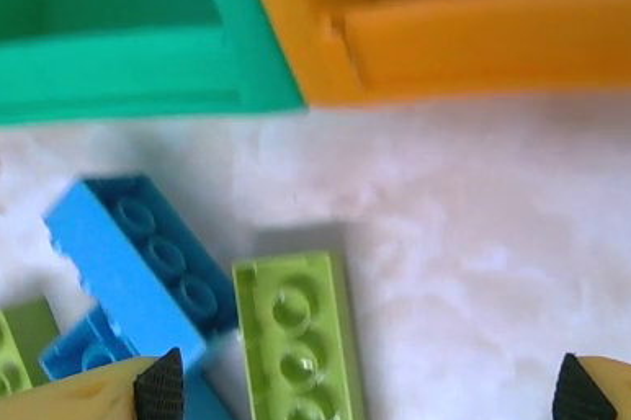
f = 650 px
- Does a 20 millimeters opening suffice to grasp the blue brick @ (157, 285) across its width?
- no
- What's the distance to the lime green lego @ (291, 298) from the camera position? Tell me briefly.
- It's roughly 190 millimeters from the lens.
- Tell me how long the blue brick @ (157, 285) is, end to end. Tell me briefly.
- 62 millimeters, roughly.
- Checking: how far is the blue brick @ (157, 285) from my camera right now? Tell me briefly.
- 178 millimeters.
